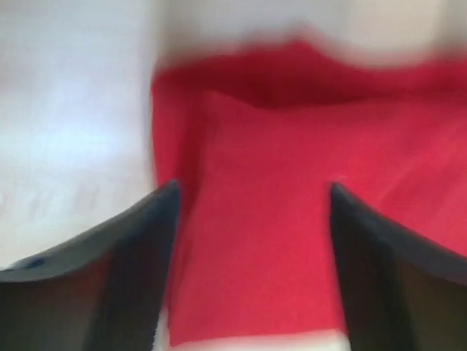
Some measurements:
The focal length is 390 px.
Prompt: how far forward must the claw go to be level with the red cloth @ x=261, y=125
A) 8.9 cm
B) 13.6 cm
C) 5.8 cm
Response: A)

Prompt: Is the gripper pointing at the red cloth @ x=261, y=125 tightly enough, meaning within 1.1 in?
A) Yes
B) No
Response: B)

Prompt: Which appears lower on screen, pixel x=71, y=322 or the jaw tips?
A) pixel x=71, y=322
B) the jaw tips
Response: A)

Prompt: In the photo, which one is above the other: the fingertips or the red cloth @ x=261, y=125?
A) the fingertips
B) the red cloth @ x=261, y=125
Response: B)

